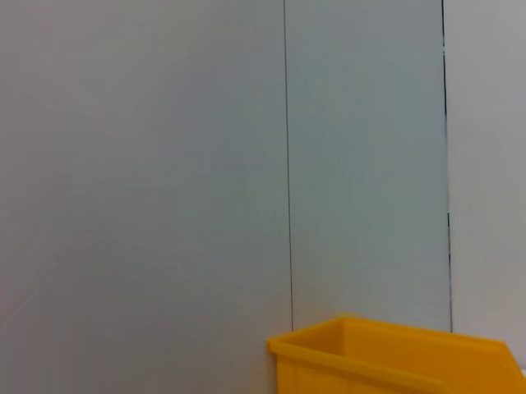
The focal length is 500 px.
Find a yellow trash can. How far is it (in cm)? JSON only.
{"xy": [394, 361], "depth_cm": 55.3}
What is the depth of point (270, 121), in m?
0.521
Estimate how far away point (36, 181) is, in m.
0.346
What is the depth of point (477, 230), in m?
0.804
